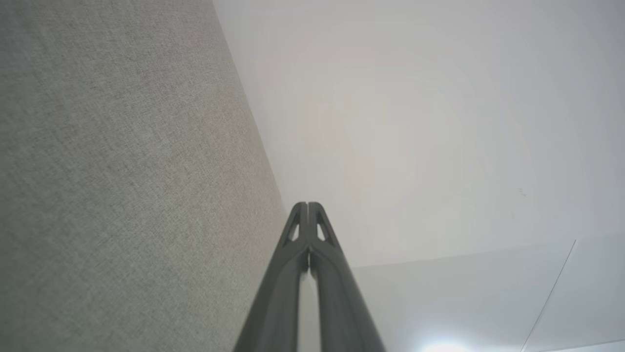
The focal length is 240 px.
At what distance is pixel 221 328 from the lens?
0.747ft

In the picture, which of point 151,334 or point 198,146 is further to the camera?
point 198,146

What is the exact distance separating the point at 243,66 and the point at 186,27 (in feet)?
0.878

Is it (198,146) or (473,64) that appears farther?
(473,64)

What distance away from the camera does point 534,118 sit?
447mm

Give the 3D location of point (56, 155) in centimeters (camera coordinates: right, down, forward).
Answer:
(-13.7, -0.7, 12.3)

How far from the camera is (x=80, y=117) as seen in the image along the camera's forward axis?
137mm

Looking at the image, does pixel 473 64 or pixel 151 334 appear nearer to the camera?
pixel 151 334

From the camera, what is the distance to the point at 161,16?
0.220 m

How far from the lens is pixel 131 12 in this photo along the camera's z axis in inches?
7.23

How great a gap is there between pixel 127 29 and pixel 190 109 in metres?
0.080

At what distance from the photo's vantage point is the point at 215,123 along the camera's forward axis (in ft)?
0.911

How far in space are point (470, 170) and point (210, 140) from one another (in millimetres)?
538

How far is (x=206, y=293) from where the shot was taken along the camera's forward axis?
0.217 metres

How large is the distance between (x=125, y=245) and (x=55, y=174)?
0.192 feet

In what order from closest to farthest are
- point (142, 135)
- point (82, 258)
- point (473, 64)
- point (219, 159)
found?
point (82, 258), point (142, 135), point (219, 159), point (473, 64)

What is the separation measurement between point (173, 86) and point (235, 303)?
228mm

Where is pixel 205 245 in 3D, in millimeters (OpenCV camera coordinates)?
(-99, 72, 225)

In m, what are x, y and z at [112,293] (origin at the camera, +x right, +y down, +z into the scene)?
(-0.121, 0.076, 0.142)

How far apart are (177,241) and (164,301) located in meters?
0.044

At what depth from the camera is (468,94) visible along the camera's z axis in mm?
449

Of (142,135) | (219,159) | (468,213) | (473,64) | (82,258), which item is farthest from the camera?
(468,213)

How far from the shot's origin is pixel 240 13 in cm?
46.9
